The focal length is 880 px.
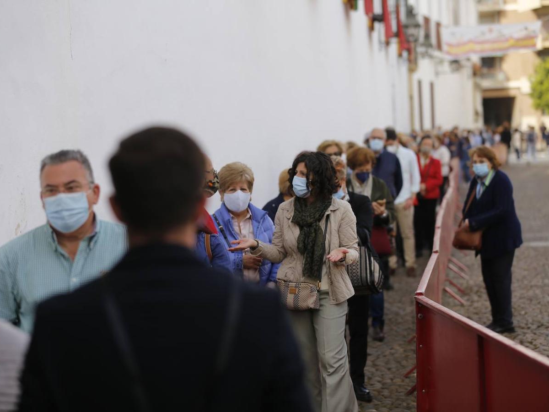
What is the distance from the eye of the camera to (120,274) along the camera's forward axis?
6.35 feet

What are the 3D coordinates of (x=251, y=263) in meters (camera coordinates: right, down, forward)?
(-0.15, 0.38, 5.91)

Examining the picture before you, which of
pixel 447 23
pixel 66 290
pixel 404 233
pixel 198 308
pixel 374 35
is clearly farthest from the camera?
pixel 447 23

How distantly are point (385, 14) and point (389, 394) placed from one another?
52.3 feet

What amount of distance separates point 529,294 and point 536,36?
24331 millimetres

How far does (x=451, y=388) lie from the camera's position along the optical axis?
510 centimetres

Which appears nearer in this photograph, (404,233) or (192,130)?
(192,130)

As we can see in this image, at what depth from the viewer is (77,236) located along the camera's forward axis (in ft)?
11.5

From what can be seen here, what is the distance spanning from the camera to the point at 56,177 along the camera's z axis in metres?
3.42

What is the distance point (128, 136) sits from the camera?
2011mm

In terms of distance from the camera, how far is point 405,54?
2827 cm

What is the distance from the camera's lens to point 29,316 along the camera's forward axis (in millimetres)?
3399

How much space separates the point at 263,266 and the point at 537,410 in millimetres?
2789

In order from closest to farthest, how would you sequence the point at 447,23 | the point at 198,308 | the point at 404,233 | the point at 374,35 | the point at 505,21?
1. the point at 198,308
2. the point at 404,233
3. the point at 374,35
4. the point at 447,23
5. the point at 505,21

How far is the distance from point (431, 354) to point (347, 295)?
25.2 inches

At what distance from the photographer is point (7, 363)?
2337mm

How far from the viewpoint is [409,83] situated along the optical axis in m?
29.5

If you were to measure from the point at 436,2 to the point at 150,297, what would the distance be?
38923 mm

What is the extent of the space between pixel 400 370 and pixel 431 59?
31.0 m

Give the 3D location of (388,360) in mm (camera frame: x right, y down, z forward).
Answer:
(998, 1347, 7724)

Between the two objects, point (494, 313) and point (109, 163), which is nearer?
point (109, 163)

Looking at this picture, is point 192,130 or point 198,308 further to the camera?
point 192,130

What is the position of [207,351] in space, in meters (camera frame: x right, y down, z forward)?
(-0.14, 0.31, 1.89)
